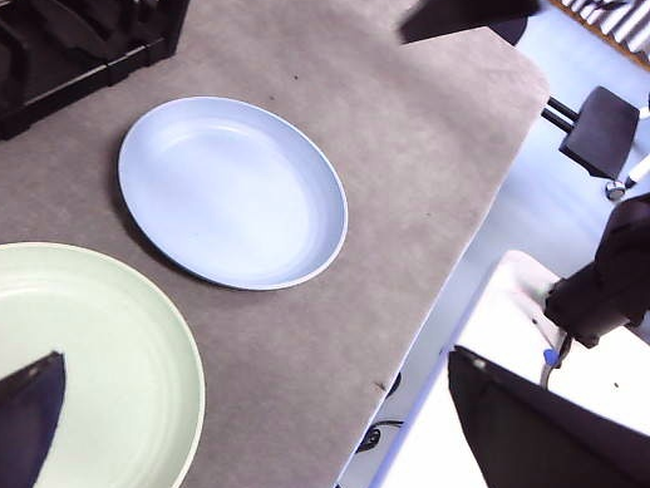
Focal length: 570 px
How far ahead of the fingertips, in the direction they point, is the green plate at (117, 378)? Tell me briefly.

About 206 mm.

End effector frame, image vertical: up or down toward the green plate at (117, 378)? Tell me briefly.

Down, in the camera frame.

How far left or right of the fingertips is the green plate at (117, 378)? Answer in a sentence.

It comes to 92 mm left.

